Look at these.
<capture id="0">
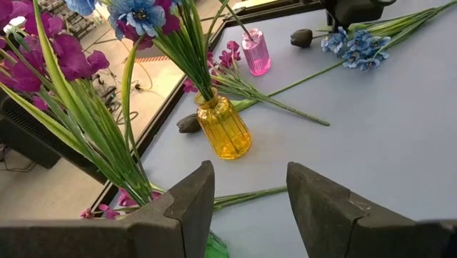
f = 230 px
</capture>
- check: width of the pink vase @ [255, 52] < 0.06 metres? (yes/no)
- yes
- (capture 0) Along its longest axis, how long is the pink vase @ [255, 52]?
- Estimated 0.093 metres.
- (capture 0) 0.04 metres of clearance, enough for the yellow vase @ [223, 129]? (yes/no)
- no
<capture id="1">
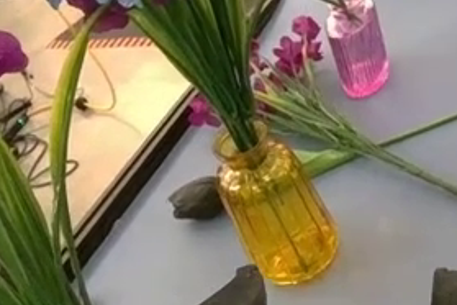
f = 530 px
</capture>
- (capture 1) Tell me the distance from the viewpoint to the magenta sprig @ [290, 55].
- Roughly 0.532 metres.
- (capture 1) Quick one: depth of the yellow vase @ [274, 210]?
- It's roughly 0.333 metres from the lens.
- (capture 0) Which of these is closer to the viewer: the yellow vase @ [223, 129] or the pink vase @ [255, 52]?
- Looks like the yellow vase.
